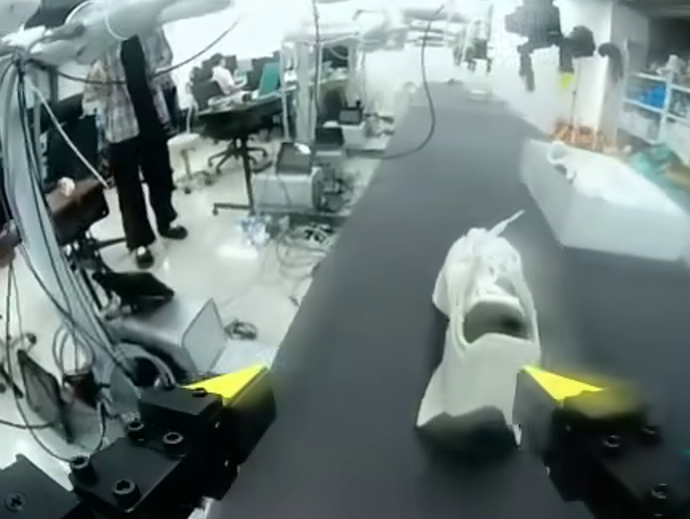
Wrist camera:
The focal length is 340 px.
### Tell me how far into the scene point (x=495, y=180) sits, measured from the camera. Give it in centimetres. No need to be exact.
74 cm

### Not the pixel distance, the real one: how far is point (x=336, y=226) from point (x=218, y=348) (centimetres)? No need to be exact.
117 cm

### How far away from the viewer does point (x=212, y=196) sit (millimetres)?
2667 mm

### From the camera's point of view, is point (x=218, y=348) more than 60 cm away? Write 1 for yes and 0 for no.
1

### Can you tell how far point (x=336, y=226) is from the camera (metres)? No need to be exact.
2.11 m

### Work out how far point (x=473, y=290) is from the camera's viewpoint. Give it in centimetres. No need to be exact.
27 cm

